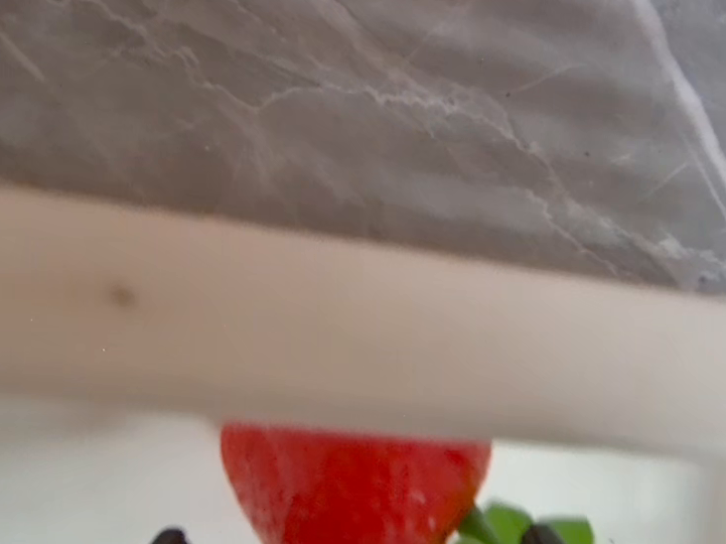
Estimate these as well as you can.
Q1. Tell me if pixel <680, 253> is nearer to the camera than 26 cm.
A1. Yes.

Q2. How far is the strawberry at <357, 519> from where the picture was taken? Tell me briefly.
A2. The distance from the camera to the strawberry at <357, 519> is 10.0 cm.

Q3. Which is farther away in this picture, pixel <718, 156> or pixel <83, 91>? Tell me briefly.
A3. Depth comparison of pixel <718, 156> and pixel <83, 91>: the farther is pixel <718, 156>.

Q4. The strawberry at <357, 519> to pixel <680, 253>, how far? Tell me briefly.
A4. A straight line from the strawberry at <357, 519> to pixel <680, 253> would be 8.8 cm long.

